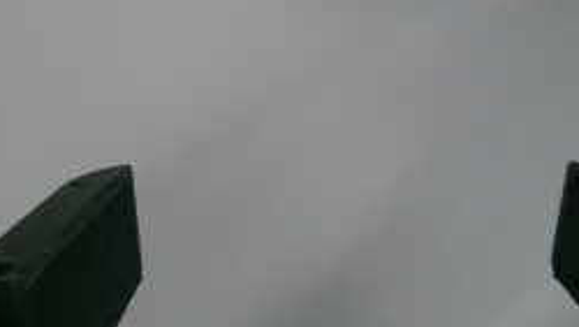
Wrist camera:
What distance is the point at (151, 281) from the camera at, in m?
0.162m

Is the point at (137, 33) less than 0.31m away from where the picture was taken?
yes

